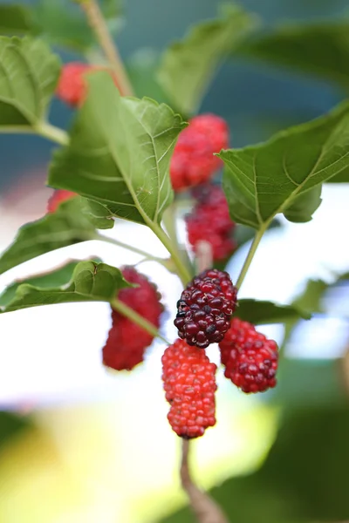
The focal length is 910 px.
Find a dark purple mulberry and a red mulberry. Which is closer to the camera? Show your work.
Dark purple mulberry: pixel (206, 309), depth ≈ 21.6 cm
Red mulberry: pixel (126, 329), depth ≈ 24.9 cm
Depths: 21.6 < 24.9
Closer to the camera: dark purple mulberry
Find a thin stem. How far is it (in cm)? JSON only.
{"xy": [130, 248], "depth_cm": 25.6}
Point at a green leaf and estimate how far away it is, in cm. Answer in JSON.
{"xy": [119, 152], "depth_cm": 19.2}
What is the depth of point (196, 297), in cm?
21.9
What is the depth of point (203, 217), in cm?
27.2
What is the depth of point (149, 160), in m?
0.205
